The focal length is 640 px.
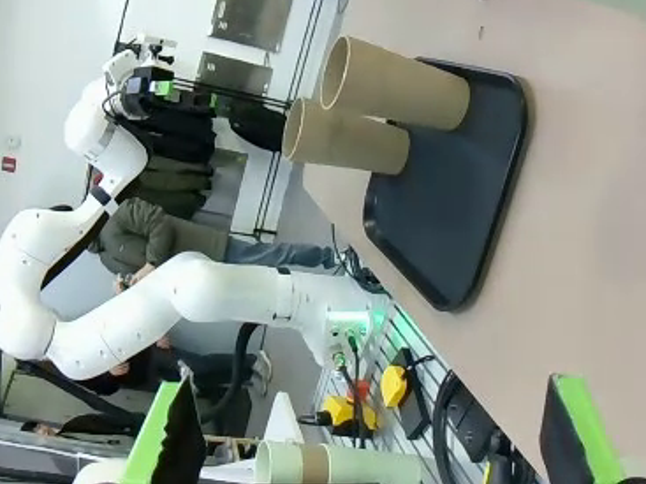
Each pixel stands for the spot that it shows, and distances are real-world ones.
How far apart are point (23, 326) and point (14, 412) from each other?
4.638m

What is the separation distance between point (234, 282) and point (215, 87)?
3.470 meters

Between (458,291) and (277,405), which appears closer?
(458,291)

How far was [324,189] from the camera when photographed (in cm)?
116.7

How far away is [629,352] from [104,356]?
88.8 cm

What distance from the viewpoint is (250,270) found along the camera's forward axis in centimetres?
114.9

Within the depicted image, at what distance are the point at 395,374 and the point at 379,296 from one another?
188mm

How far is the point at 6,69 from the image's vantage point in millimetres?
3981

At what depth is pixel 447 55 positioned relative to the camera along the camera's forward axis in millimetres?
783

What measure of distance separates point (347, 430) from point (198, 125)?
10.923 ft

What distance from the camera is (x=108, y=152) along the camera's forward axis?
46.14 inches

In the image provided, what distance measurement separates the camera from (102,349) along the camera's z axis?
1.062 metres

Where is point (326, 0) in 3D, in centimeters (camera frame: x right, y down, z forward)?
(1.5, -172.9, 437.2)

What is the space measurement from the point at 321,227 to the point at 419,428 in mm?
2957

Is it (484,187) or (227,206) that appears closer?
(484,187)

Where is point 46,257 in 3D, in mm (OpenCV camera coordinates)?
(-518, 32, 1123)

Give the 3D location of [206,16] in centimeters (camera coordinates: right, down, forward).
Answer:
(-81.9, -155.8, 421.1)

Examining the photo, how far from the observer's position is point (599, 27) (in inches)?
20.08

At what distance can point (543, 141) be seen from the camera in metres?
0.573

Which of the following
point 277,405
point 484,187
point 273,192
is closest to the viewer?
point 484,187

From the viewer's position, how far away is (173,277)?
108.1cm

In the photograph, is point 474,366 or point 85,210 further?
point 85,210

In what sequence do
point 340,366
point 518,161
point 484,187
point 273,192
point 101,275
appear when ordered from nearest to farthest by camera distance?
point 518,161, point 484,187, point 340,366, point 101,275, point 273,192
